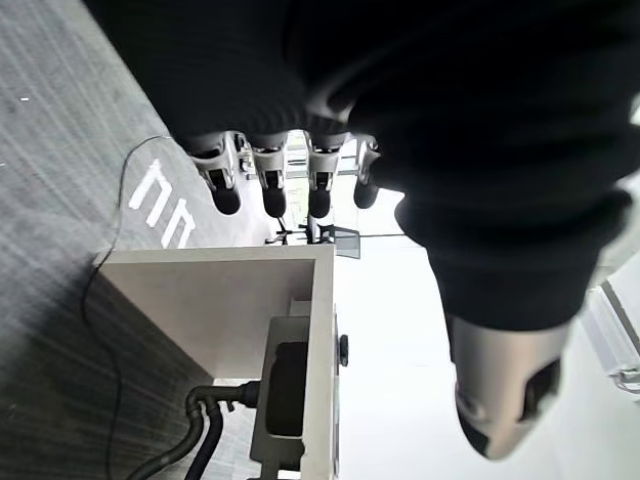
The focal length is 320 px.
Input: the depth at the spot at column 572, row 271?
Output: 52 millimetres
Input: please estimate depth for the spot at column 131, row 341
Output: 1138 millimetres
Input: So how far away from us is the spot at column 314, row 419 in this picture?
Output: 639 millimetres
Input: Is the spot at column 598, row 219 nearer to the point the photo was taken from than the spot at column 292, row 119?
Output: Yes
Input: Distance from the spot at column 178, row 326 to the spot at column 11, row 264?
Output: 625 millimetres
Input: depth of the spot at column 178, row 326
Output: 1282 millimetres
